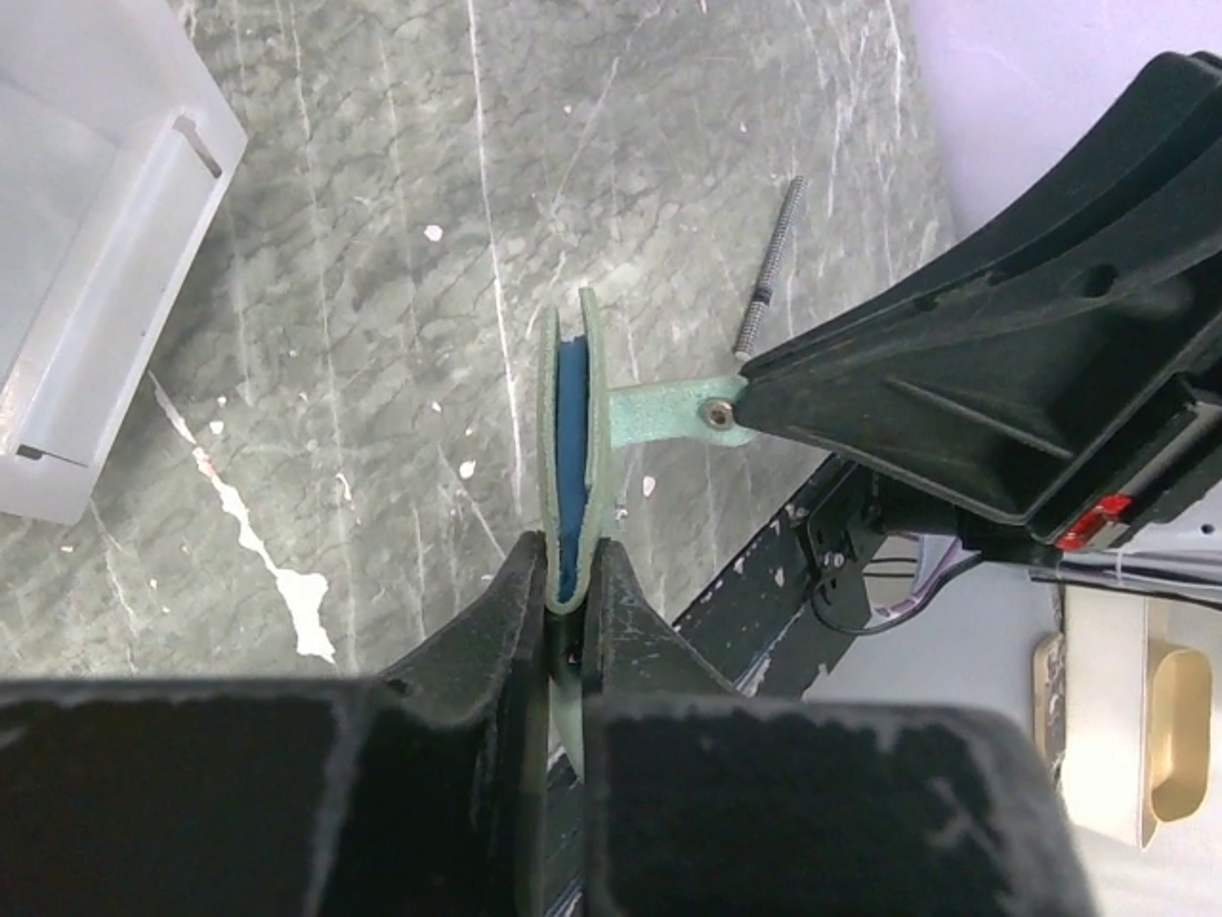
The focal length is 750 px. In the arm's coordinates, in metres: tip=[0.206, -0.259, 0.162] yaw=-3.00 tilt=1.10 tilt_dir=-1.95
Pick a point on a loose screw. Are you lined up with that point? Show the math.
Loose screw: at (766, 287)
Spot straight below the gripper: (307, 522)
Gap right in the picture ≈ 0.260 m
Gap up in the picture ≈ 0.125 m
Picture right, in the arm's axes = (cos(yaw), sin(yaw)) = (cos(-3.00), sin(-3.00)) = (-0.990, -0.141)
Picture up, in the arm's axes = (-sin(yaw), cos(yaw)) = (0.141, -0.990)
Move = gap right × picture right + gap up × picture up = 0.260 × (-0.990, -0.141) + 0.125 × (0.141, -0.990) = (-0.240, -0.160) m
Target = tip + move = (0.206, -0.259) + (-0.240, -0.160) = (-0.034, -0.419) m
Distance to move = √((-0.240)² + (-0.160)²) = 0.288 m
Lined up (within 0.02 m)? 0.288 ≥ 0.02, so no
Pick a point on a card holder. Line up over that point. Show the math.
Card holder: at (571, 440)
Spot straight below the gripper: (307, 522)
Gap right in the picture ≈ -0.014 m (measured parallel to the ground, though from here the point appears right of the landing spot)
Gap up in the picture ≈ 0.022 m
Picture right, in the arm's axes = (cos(yaw), sin(yaw)) = (cos(-3.00), sin(-3.00)) = (-0.990, -0.141)
Picture up, in the arm's axes = (-sin(yaw), cos(yaw)) = (0.141, -0.990)
Move = gap right × picture right + gap up × picture up = -0.014 × (-0.990, -0.141) + 0.022 × (0.141, -0.990) = (0.017, -0.020) m
Target = tip + move = (0.206, -0.259) + (0.017, -0.020) = (0.223, -0.279) m
Distance to move = √(0.017² + (-0.020)²) = 0.026 m
Lined up to begin with (within 0.02 m)? 0.026 ≥ 0.02, so no
